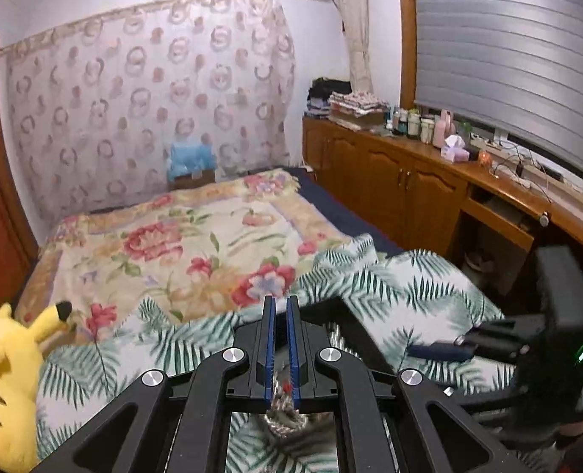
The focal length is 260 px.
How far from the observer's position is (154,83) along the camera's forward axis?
143.0 centimetres

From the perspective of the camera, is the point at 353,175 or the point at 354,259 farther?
the point at 353,175

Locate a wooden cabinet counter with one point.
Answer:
[430, 171]

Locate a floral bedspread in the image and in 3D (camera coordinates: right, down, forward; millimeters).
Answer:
(180, 243), at (-427, 26, 944)

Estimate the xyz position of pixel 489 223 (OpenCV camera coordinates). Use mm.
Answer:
(906, -62, 941)

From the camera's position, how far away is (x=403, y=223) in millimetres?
1454

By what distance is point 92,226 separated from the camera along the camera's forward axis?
99.1 centimetres

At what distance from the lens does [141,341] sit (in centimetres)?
27.7

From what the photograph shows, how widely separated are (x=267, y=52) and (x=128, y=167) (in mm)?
1380

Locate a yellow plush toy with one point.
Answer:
(2, 387)

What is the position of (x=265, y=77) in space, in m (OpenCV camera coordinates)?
(-0.188, -1.239, 1.754)

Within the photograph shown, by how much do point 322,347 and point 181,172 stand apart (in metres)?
1.92

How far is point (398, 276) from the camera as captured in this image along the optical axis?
1.280ft

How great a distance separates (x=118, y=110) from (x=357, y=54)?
1.83 m

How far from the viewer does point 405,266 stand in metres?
0.41

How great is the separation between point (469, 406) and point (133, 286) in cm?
88.1

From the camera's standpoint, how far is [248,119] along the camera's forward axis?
1.88 metres

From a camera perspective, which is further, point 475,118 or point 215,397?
point 475,118

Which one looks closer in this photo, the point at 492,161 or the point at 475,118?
the point at 492,161

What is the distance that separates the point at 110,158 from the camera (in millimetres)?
1513
